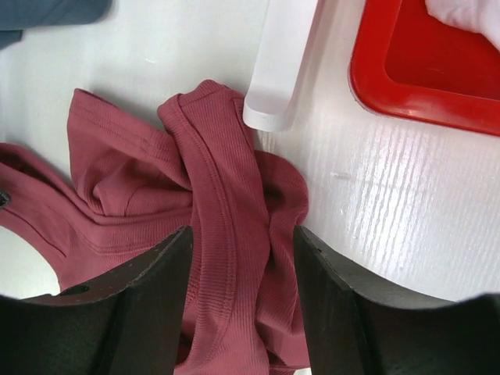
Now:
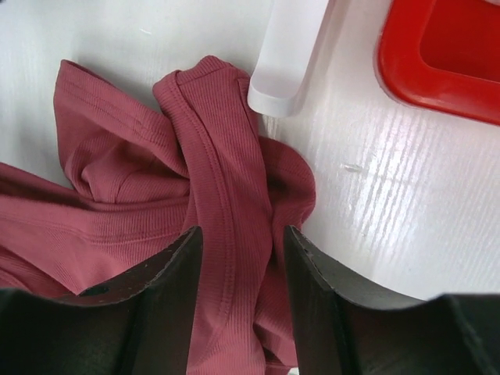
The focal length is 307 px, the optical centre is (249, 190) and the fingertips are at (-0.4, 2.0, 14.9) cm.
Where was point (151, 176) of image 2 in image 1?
[157, 189]
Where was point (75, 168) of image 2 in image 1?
[87, 186]
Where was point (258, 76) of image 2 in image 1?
[251, 96]
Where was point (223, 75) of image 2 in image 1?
[220, 96]
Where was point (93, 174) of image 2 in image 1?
[104, 191]
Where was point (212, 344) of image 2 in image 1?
[218, 342]
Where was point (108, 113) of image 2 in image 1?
[118, 134]
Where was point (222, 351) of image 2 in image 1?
[227, 349]
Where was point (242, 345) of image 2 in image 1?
[245, 343]
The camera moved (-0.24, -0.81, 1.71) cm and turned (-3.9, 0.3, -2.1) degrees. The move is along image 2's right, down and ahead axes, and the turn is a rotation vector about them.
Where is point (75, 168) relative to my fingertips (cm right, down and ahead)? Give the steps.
Match in image 1: (87, 186)
Lens distortion: small
Without the rotation = (87, 186) rotated by (3.9, -0.3, 2.1) degrees = (85, 159)
Shift in x = 85 - 75 = 10 px
Pixels from centre = 85 - 249 = -164 px
Depth = (focal length * move right - pixels from centre * move ahead) / shift = (307 * (-0.24) - (-164) * 1.71) / 10 = (-73.68 - (-280.44)) / 10 = 206.76 / 10 = 20.7 cm
Right of the camera = (x - centre x) * depth / focal length = (75 - 249) * 20.7 / 307 = -11.7 cm
Down from the camera = (y - centre y) * depth / focal length = (168 - 190) * 20.7 / 307 = -1.5 cm
From the fingertips = (right, down, depth) - fingertips = (-11.7, -1.5, 20.7) - (-0.4, 2.0, 14.9) = (-11.3, -3.5, 5.8) cm
Between the fingers? no
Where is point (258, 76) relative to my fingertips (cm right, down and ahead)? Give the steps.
Match in image 1: (251, 96)
Lens distortion: small
Without the rotation = (251, 96) rotated by (3.9, -0.3, 2.1) degrees = (253, 73)
Shift in x = 253 - 258 = -5 px, too small to triangulate
Estimated depth ~ 17.5 cm
Right of the camera = (x - centre x) * depth / focal length = (258 - 249) * 17.5 / 307 = 0.5 cm
Down from the camera = (y - centre y) * depth / focal length = (76 - 190) * 17.5 / 307 = -6.5 cm
From the fingertips = (right, down, depth) - fingertips = (0.5, -6.5, 17.5) - (-0.4, 2.0, 14.9) = (0.9, -8.5, 2.6) cm
Between the fingers? no
